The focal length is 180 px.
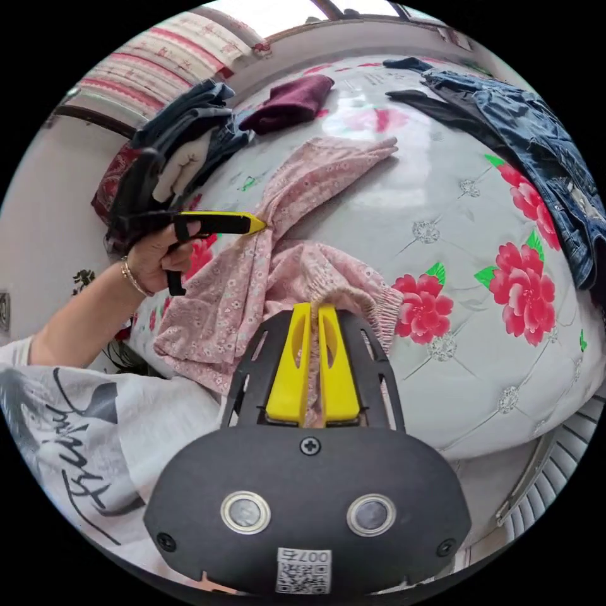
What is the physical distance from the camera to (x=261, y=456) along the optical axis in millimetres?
41

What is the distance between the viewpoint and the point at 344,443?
44 millimetres

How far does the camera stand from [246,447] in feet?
0.142
